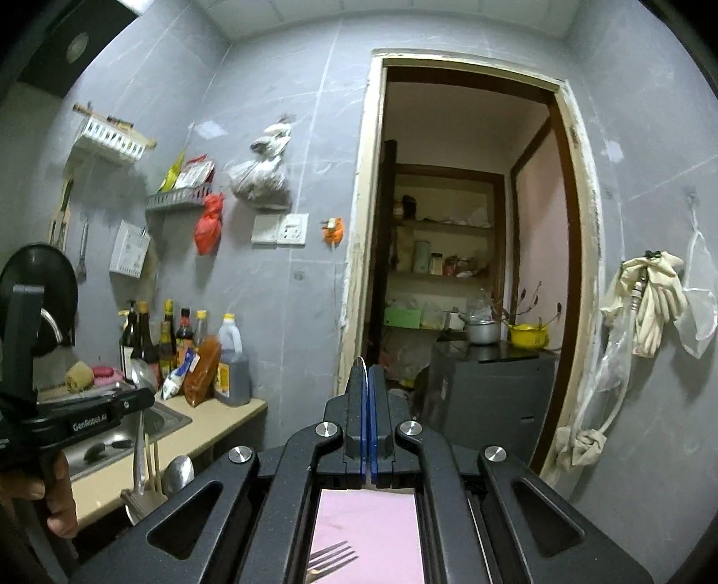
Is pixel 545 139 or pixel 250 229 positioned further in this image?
pixel 545 139

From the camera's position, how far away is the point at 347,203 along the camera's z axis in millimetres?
718

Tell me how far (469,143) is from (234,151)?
178.7cm

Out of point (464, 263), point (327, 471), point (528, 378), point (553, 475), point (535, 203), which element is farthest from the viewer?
point (464, 263)

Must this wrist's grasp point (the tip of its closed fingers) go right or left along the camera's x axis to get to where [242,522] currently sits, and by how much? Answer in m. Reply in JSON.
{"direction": "left", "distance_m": 0.030}

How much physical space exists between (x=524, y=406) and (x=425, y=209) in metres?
1.560

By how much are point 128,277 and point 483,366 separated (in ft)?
4.467

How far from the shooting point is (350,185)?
0.716 m

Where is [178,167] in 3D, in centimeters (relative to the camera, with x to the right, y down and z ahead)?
(-65.2, -48.5, 73.6)

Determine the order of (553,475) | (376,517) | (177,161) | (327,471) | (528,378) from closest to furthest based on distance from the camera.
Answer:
(327,471)
(376,517)
(553,475)
(177,161)
(528,378)

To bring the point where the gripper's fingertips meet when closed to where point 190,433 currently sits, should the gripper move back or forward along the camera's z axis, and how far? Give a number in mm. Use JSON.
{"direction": "forward", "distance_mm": 356}

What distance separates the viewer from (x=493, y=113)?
53.20 inches

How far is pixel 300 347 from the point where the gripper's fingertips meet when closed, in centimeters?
64.1

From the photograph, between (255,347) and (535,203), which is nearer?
(255,347)

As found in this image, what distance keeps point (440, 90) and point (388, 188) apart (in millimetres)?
742

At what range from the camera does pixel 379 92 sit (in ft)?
2.316

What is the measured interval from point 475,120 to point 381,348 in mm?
1768

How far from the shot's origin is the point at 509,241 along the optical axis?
1.731 meters

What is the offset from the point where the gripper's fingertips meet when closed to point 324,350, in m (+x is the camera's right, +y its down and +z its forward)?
(-0.100, 0.089, 0.603)

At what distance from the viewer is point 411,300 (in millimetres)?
2028

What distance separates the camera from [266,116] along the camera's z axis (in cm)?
75.9

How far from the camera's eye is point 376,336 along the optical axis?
1.628 m

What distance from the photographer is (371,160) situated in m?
0.714

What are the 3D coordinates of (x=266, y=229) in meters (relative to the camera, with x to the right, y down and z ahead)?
(-0.272, -0.214, 0.745)

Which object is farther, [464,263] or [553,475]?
[464,263]

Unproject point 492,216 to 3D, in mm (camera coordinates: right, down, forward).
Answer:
(995, -658, 1846)

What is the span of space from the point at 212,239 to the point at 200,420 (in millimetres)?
520
